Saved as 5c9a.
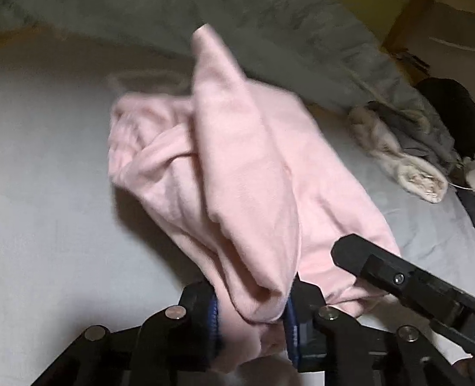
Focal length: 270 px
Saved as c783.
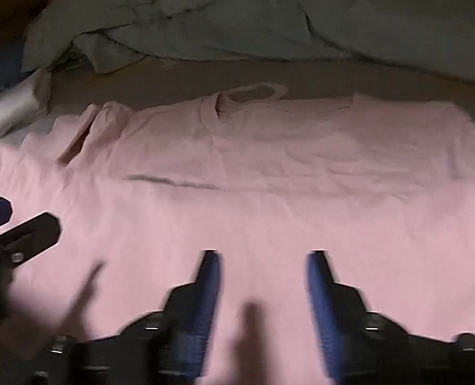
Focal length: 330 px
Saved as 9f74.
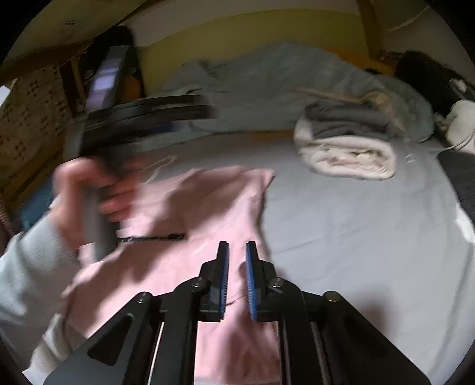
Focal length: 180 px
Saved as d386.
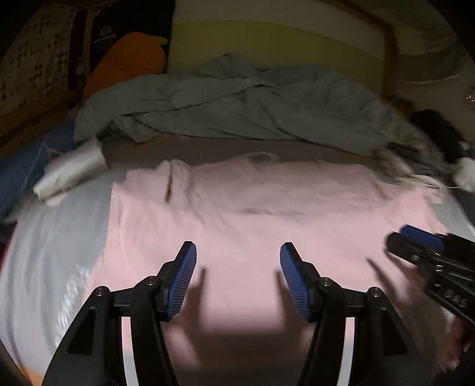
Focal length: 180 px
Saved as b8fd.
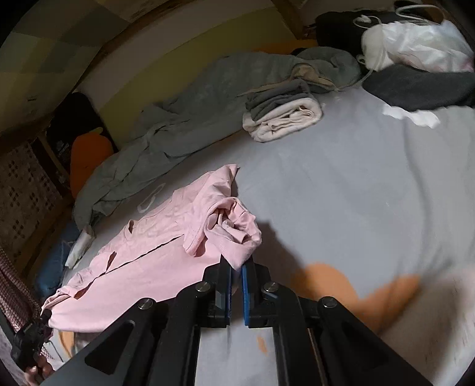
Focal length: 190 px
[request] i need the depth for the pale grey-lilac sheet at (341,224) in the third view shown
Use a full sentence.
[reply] The camera is 18.3 centimeters from the pale grey-lilac sheet at (341,224) in the third view shown.
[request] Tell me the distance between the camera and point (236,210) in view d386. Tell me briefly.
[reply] Depth: 23.2 centimeters.
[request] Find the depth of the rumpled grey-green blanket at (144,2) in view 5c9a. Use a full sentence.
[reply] The camera is 39.1 centimeters from the rumpled grey-green blanket at (144,2) in view 5c9a.
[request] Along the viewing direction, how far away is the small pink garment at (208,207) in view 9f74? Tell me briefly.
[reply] That's 25.8 centimeters.
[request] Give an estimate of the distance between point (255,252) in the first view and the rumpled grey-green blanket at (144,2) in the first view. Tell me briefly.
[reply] It comes to 52.3 centimeters.
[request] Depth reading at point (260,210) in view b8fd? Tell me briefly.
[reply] Point (260,210) in view b8fd sits about 23.9 centimeters away.
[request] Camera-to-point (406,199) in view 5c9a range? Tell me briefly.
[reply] Point (406,199) in view 5c9a sits about 36.4 centimeters away.
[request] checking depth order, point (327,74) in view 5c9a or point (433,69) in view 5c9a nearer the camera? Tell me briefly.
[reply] Going with point (327,74) in view 5c9a.
